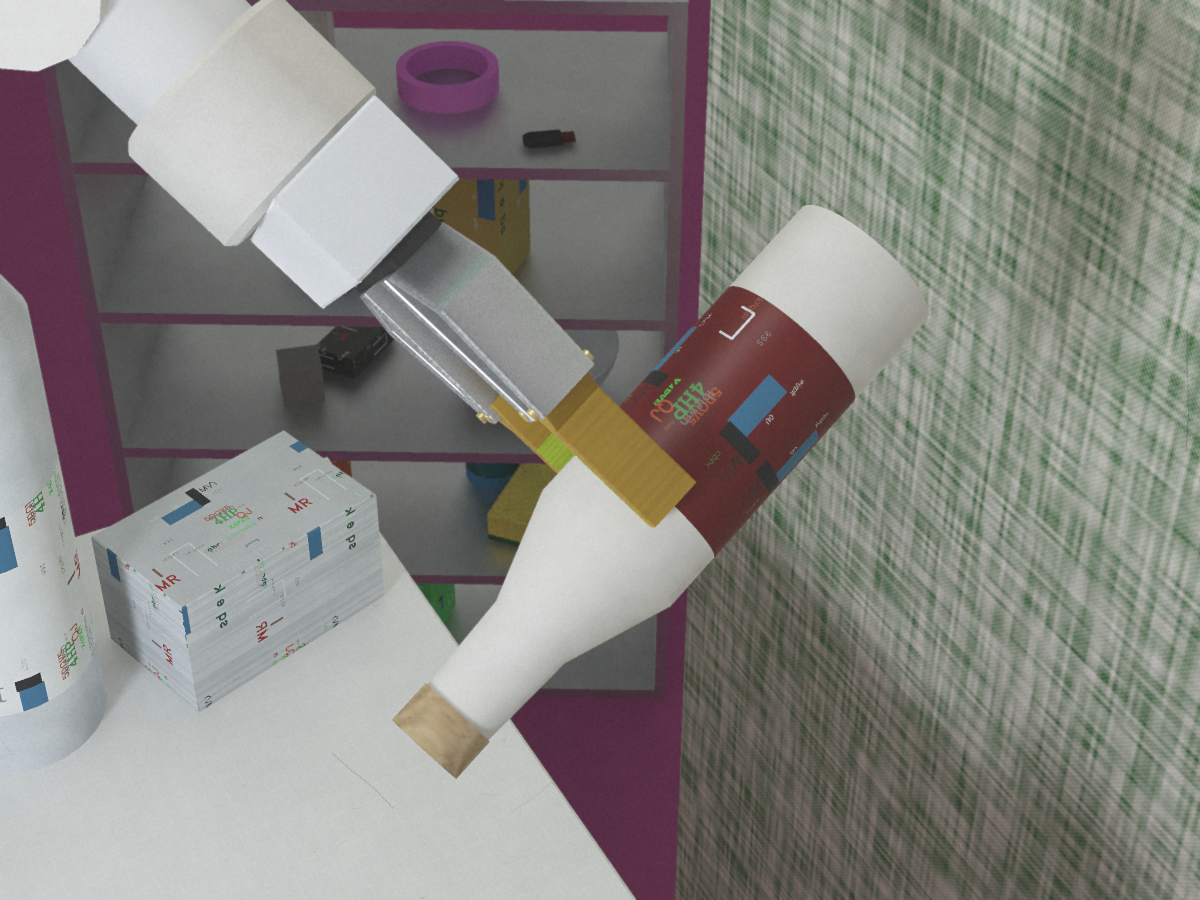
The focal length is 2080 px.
Can you tell how far the box seen at (x=240, y=568) is from the camera?
(1) 19 in (2) 85 in (3) 40 in
3
Work out how far the bottle seen at (x=718, y=432) is from the camera's viewpoint.
(1) 28 in (2) 52 in (3) 15 in (4) 96 in
1
How far is pixel (x=443, y=855) from where the picture was taken?
(1) 22 in (2) 12 in (3) 38 in (4) 7 in
3
